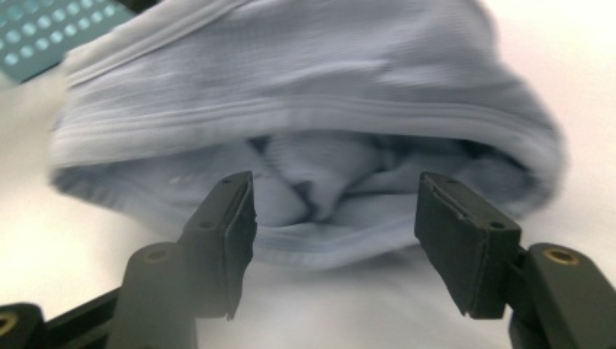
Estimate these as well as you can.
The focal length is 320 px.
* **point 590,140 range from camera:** 6.7 inches
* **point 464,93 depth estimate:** 3.2 inches
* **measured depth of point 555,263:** 2.4 inches
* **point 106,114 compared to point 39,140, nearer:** point 106,114
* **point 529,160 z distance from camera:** 3.5 inches
